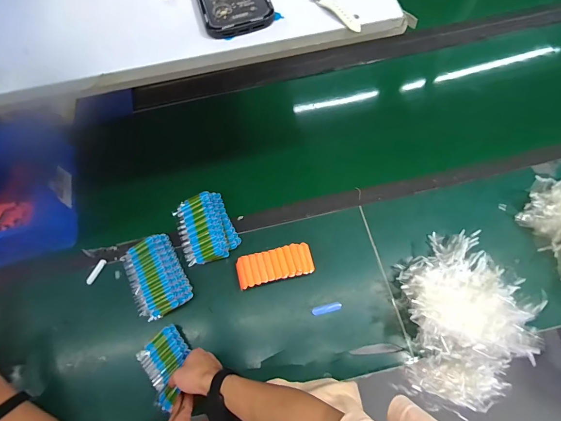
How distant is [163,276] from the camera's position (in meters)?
0.685

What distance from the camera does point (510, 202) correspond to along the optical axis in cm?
75.4

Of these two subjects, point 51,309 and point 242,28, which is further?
point 51,309

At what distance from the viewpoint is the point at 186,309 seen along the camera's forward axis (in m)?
0.705

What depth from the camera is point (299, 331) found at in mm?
676

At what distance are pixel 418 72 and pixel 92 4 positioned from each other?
1723 mm

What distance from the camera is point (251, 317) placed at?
0.700 m

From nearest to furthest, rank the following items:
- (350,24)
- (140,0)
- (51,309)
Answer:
(350,24) < (140,0) < (51,309)

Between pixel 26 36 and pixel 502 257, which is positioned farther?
pixel 502 257

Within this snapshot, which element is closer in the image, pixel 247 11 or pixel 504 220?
pixel 247 11

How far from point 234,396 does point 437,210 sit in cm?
61.3

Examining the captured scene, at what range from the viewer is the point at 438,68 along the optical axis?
1.713 m

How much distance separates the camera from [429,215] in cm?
77.7

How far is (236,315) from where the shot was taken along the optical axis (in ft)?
2.311

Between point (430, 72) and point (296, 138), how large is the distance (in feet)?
3.195

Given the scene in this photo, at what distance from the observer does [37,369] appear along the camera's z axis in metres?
0.702

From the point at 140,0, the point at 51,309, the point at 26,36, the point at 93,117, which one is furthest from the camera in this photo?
the point at 93,117

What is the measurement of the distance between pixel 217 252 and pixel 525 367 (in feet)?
5.209

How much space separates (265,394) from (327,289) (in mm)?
311

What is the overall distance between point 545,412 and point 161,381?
1.686m

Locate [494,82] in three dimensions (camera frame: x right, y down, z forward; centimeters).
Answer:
(82.8, -49.6, 120.9)

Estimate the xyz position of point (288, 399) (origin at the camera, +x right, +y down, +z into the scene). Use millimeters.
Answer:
(9, 234, 393)

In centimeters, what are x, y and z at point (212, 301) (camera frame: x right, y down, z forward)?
(-15.5, 20.7, 71.3)
